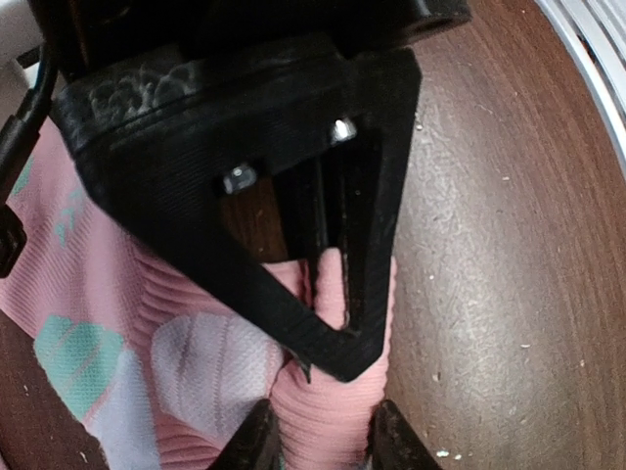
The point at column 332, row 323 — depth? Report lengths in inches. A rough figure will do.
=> 3 in
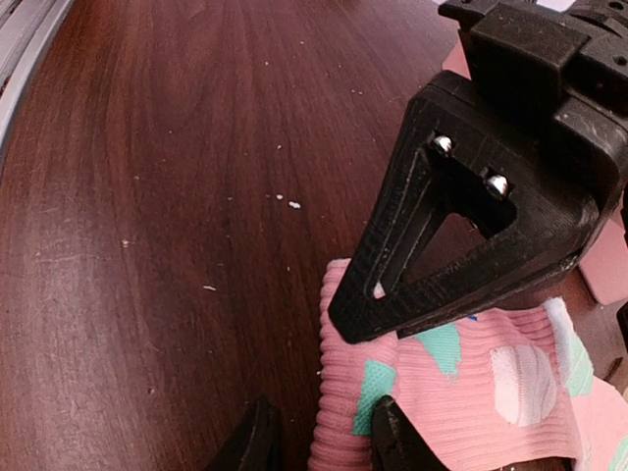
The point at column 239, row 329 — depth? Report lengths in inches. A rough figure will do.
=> 4 in
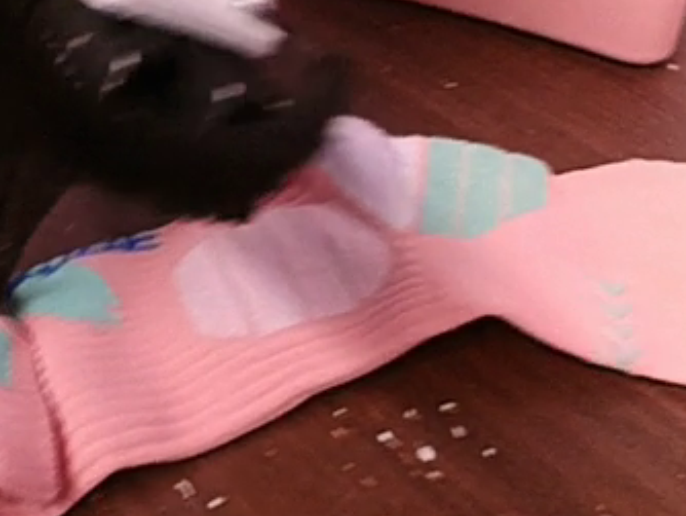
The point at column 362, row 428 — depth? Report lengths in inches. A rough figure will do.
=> 7 in
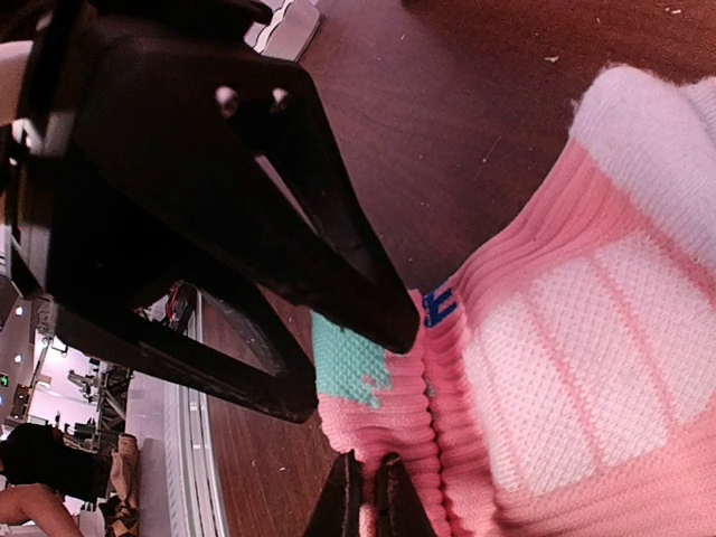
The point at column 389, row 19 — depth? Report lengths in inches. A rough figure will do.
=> 9 in
